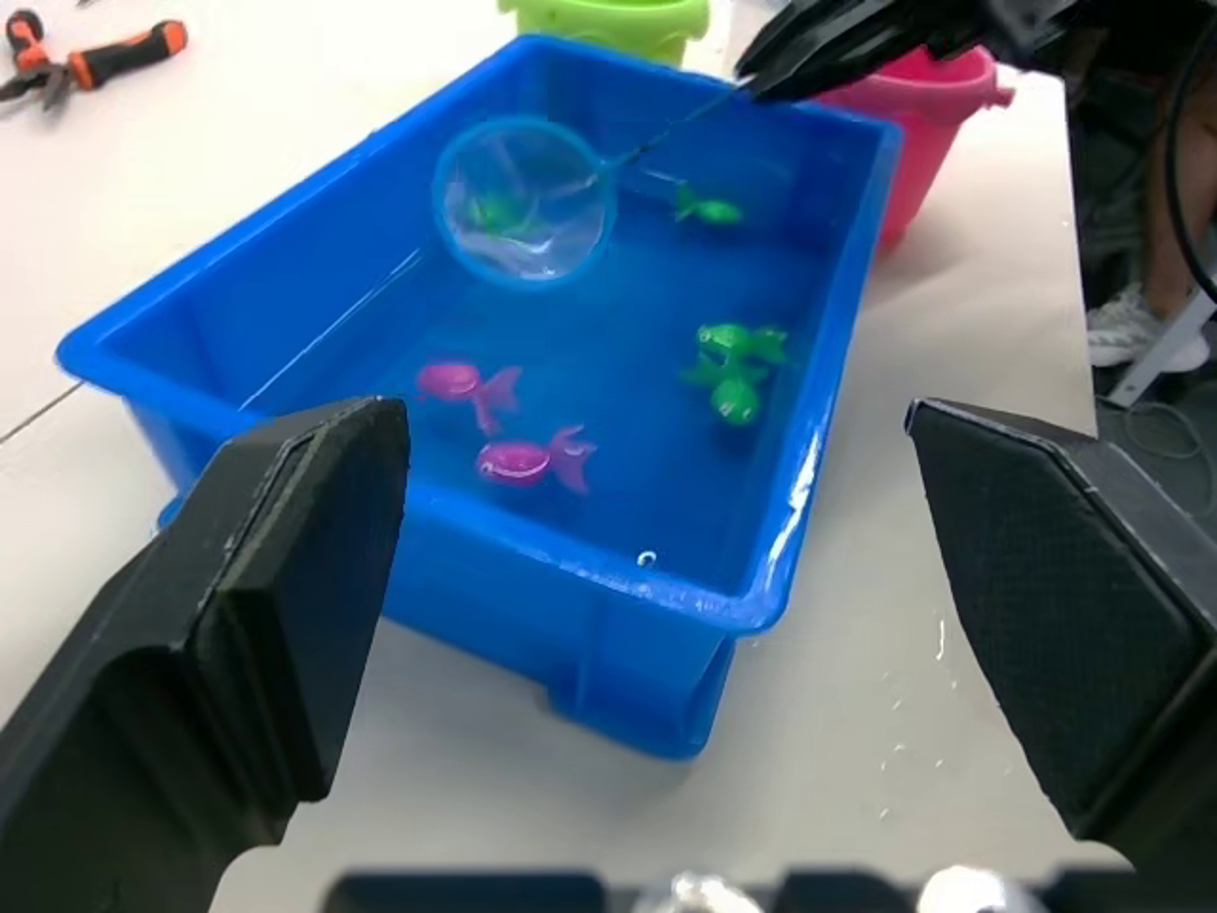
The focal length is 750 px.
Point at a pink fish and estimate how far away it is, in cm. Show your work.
Position in the image: (518, 465)
Edges: (481, 449), (585, 460)
Span in pixels = sqrt((585 - 481)^2 + (460 - 449)^2) = 105 px
Real span: about 3.5 cm
Distance = focal length * real span / span in pixels = 750 * 3.5 / 105 = 25.0 cm
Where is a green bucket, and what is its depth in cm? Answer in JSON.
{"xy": [653, 29], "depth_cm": 35.5}
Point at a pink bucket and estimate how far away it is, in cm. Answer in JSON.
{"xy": [944, 94], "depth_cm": 30.6}
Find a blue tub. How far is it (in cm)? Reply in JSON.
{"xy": [618, 594], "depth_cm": 15.5}
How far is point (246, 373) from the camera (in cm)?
23.7
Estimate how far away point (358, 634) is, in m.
0.076
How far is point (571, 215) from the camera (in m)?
0.300
